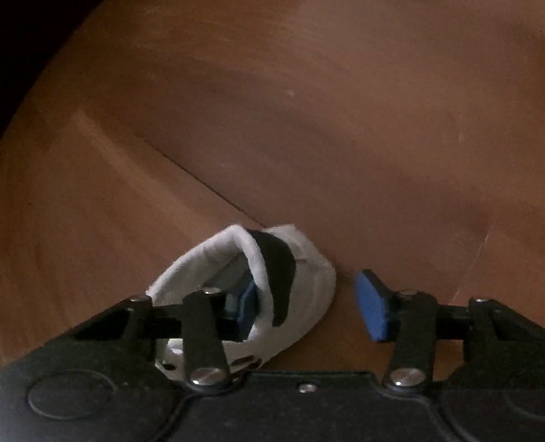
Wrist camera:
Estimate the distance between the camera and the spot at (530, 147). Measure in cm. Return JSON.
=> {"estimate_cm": 13.5}
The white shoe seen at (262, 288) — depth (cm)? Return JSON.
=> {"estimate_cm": 11.1}
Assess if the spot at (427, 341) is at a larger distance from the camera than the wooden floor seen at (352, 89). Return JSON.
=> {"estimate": false}
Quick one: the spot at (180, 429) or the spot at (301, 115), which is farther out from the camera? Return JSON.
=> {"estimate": "spot at (301, 115)"}
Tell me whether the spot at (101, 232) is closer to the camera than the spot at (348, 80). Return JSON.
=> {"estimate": false}
